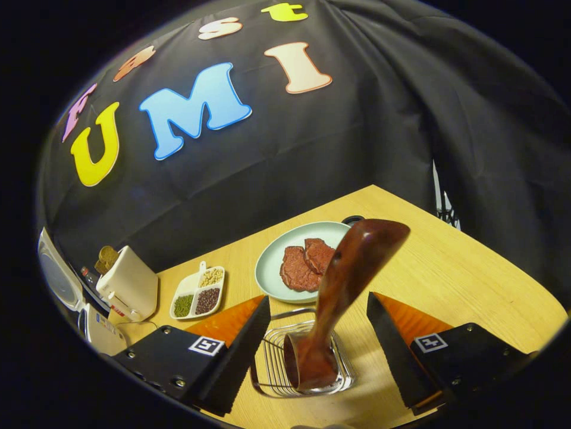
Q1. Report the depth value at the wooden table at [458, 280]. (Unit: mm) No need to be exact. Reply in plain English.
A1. The wooden table at [458, 280] lies at roughly 162mm from the camera.

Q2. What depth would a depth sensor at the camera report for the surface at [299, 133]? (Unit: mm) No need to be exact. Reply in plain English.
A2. The picture puts the surface at [299, 133] at a depth of 539mm.

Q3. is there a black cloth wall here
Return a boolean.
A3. True

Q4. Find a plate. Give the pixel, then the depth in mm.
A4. [274, 261], 362mm

